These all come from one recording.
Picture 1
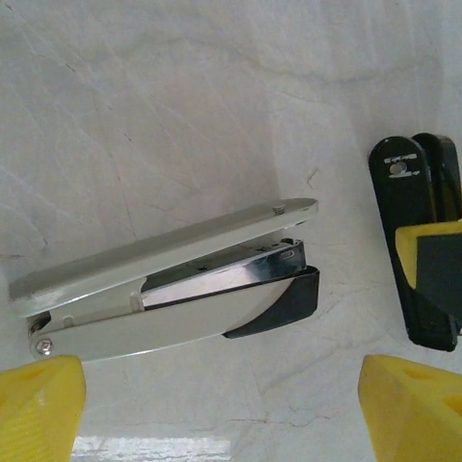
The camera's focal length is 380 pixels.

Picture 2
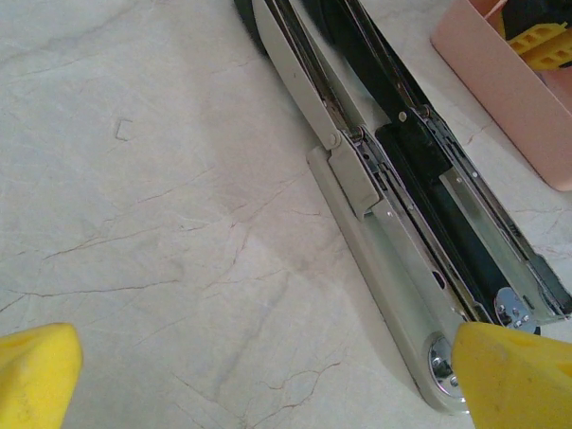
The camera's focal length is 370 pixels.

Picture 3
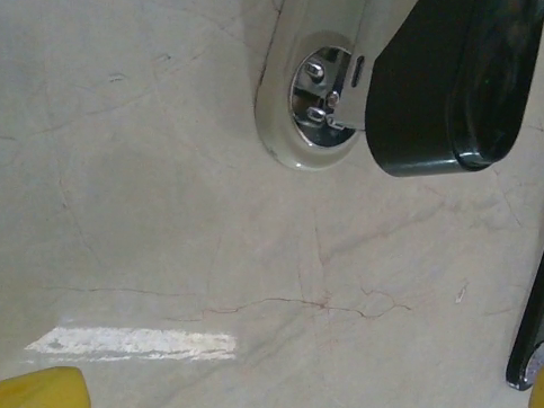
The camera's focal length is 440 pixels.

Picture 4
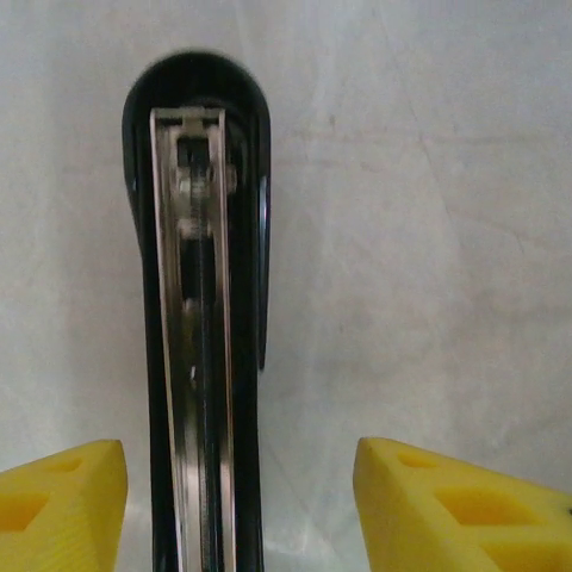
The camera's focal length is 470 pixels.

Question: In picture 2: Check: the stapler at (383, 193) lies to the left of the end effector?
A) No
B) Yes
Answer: A)

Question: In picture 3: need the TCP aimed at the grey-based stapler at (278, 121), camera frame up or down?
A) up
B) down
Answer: A)

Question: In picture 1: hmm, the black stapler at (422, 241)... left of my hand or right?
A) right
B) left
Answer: A)

